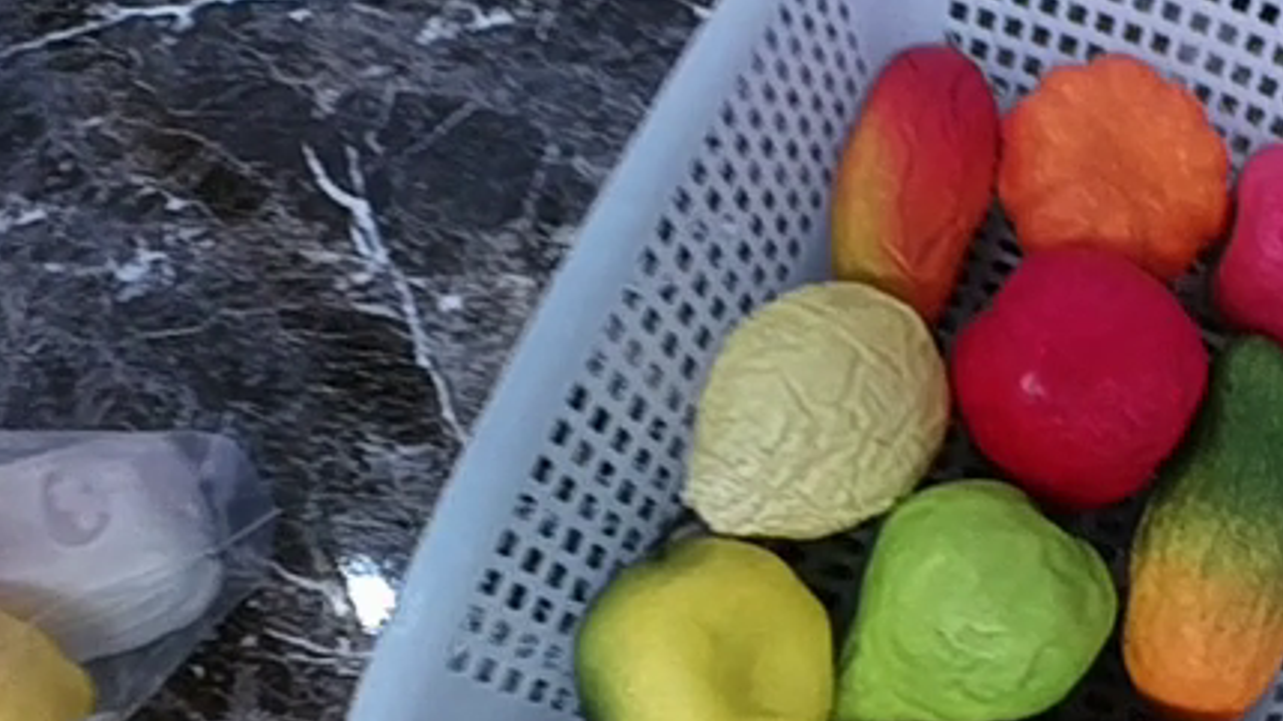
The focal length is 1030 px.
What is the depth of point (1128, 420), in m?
0.27
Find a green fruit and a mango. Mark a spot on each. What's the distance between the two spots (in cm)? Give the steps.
Green fruit: pixel (985, 614), depth ~ 25.4 cm
Mango: pixel (925, 142), depth ~ 32.1 cm
Gap in the image plane ~ 13.9 cm
Depth gap = 32.1 - 25.4 = 6.7 cm
Total distance = sqrt(gap in the image plane**2 + depth gap**2) = sqrt(13.9**2 + 6.7**2) = 15.4 cm
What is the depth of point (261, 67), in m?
0.42
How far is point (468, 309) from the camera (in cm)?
37.2
